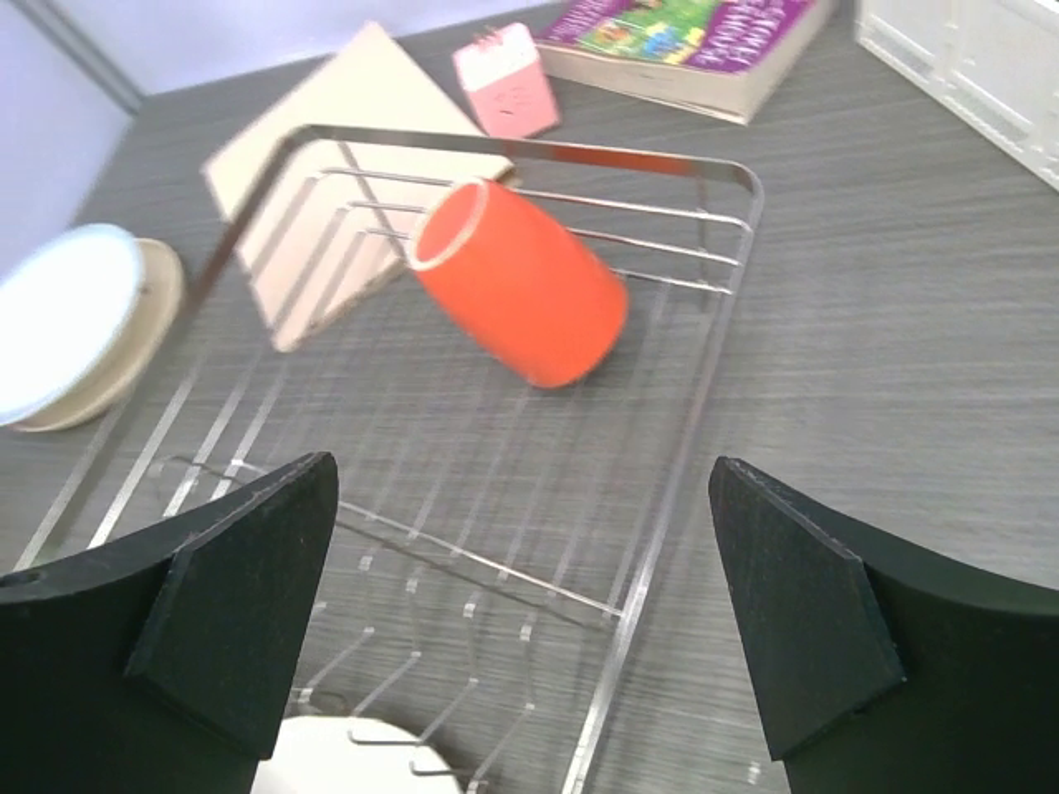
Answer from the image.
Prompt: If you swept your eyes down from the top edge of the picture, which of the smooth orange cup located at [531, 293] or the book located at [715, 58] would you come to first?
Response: The book.

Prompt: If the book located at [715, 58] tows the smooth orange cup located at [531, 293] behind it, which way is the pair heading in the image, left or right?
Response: Right.

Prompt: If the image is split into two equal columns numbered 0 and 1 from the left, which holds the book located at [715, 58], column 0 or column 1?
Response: Column 1.

